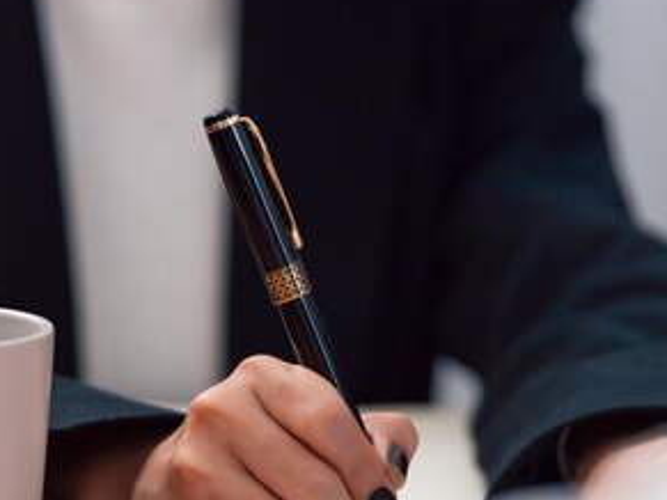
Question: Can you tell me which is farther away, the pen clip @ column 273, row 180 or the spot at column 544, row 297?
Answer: Seen from the camera, of the pen clip @ column 273, row 180 and the spot at column 544, row 297 the further one is the spot at column 544, row 297.

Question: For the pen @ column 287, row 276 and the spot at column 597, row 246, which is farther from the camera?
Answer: Between the spot at column 597, row 246 and the pen @ column 287, row 276, the one that lies farther from the camera is the spot at column 597, row 246.

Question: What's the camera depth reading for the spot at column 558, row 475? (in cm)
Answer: From where the picture was taken, the spot at column 558, row 475 is about 106.3 cm away.

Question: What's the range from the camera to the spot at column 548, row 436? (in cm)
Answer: Seen from the camera, the spot at column 548, row 436 lies at a depth of 104.7 cm.

